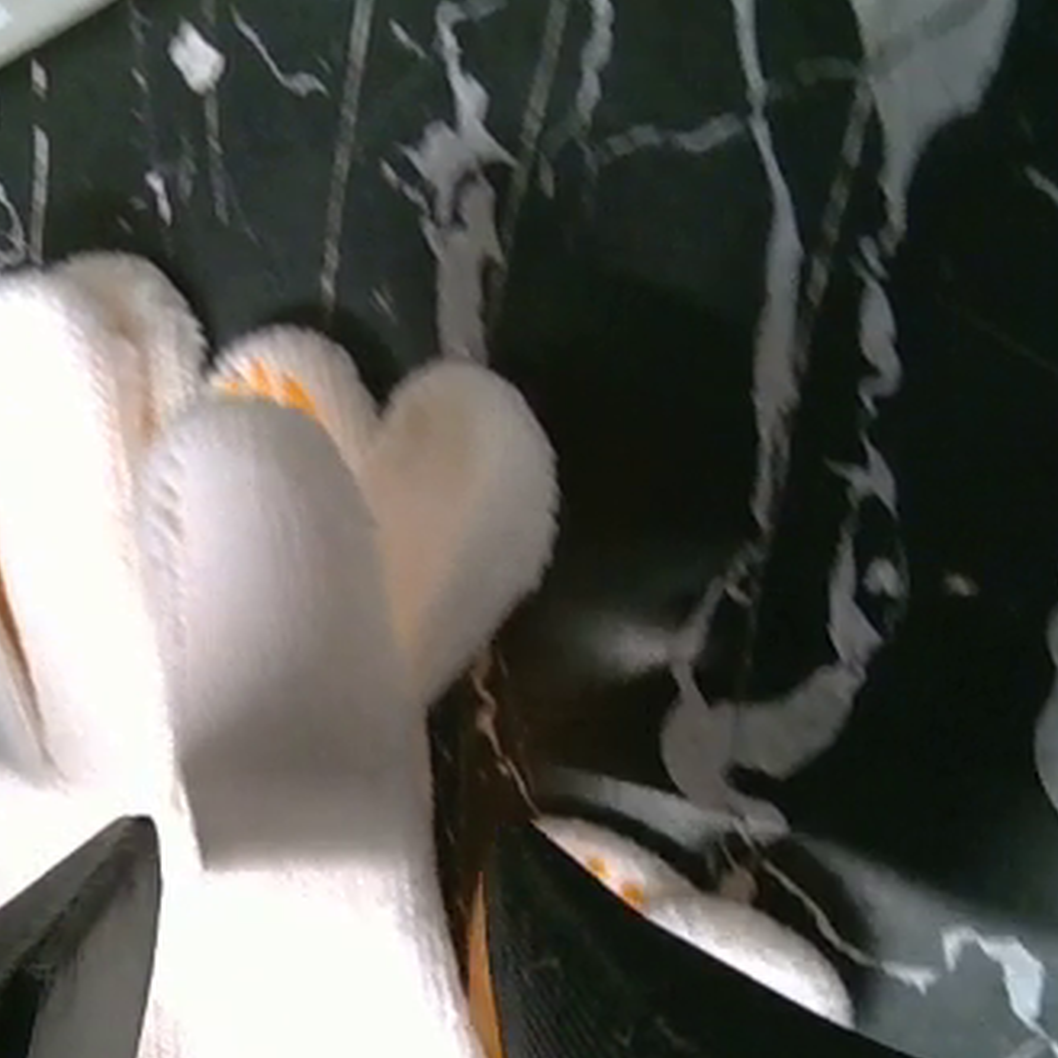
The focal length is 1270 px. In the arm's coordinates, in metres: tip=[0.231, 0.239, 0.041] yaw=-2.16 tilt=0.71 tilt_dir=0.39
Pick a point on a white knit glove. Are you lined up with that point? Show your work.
White knit glove: at (181, 599)
Spot straight below the gripper: (322, 845)
Offset right in the image ≈ -0.010 m
Offset up in the image ≈ 0.033 m
Image right, in the arm's axes = (cos(yaw), sin(yaw)) = (cos(-2.16), sin(-2.16)) = (-0.556, -0.831)
Image up, in the arm's axes = (-sin(yaw), cos(yaw)) = (0.831, -0.556)
Move = offset right × image right + offset up × image up = -0.010 × (-0.556, -0.831) + 0.033 × (0.831, -0.556) = (0.033, -0.010) m
Goal = tip + move = (0.231, 0.239) + (0.033, -0.010) = (0.264, 0.229) m
Length of the move = √(0.033² + (-0.010)²) = 0.034 m
Lined up (within 0.02 m)? 0.034 ≥ 0.02, so no
